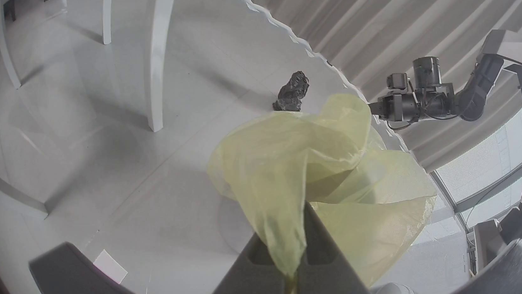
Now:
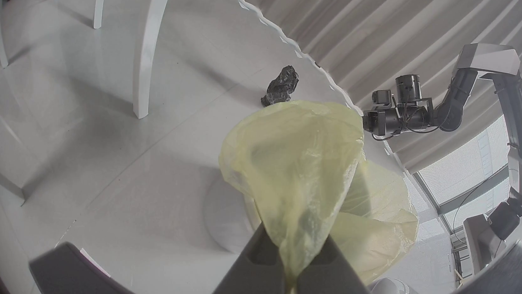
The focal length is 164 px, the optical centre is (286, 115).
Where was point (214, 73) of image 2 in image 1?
[225, 81]
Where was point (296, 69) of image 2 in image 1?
[306, 73]
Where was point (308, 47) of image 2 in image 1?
[319, 45]
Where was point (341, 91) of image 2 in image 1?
[355, 88]
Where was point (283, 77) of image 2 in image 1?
[293, 83]
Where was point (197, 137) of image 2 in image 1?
[211, 147]
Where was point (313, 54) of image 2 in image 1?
[325, 53]
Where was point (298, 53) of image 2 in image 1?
[309, 52]
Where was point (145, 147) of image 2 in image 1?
[162, 159]
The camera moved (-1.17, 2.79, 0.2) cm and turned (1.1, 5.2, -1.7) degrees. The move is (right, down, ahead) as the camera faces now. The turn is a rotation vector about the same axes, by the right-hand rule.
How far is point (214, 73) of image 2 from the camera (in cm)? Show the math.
Match in image 1: (225, 81)
Lens distortion: small
Corrected for the turn = (225, 81) rotated by (-1.1, -5.2, 1.7) degrees = (209, 81)
Parallax in y = 81 - 73 = 8 px, too small to triangulate
Depth ≈ 52.6 cm
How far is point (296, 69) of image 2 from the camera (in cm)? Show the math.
Match in image 1: (306, 73)
Lens distortion: small
Corrected for the turn = (306, 73) rotated by (-1.1, -5.2, 1.7) degrees = (292, 77)
Parallax in y = 77 - 69 = 8 px, too small to triangulate
Depth ≈ 99.1 cm
